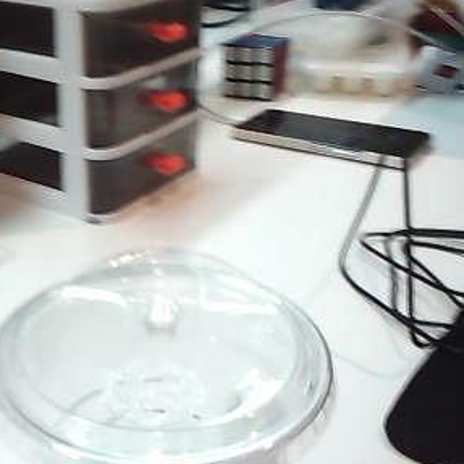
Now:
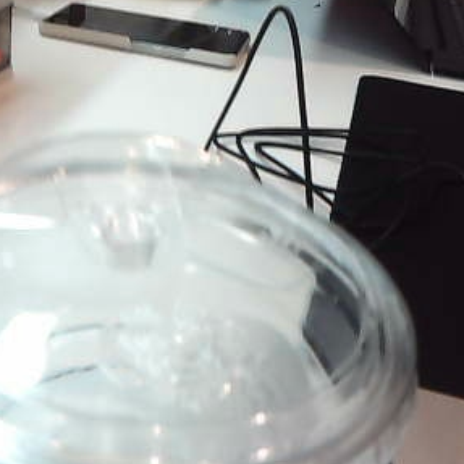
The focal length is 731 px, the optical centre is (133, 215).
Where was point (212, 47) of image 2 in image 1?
[388, 150]
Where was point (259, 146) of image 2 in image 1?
[408, 246]
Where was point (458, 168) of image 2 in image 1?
out of view
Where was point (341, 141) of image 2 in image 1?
out of view
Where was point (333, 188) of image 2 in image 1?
out of view
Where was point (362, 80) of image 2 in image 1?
out of view
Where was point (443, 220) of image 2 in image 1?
out of view
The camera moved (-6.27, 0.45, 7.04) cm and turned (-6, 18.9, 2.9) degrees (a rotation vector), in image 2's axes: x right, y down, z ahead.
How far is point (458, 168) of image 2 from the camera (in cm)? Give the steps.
Same point in image 1: out of view, so can't triangulate
Estimated depth ≈ 42.5 cm
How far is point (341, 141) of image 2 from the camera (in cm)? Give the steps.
Same point in image 1: out of view, so can't triangulate
Estimated depth ≈ 45.6 cm
